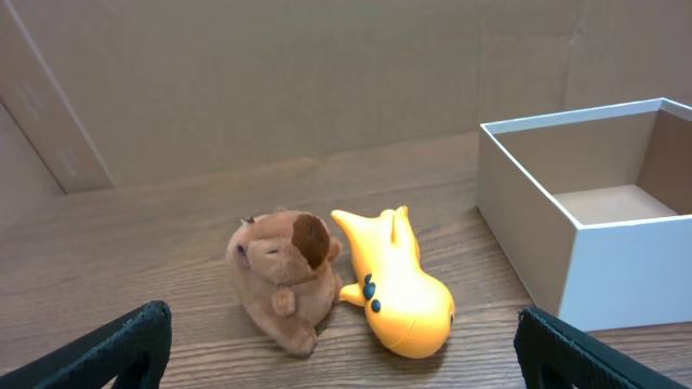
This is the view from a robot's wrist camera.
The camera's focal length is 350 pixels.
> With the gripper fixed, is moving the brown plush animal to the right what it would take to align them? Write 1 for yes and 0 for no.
1
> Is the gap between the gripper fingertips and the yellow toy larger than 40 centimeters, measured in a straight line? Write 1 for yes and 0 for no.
0
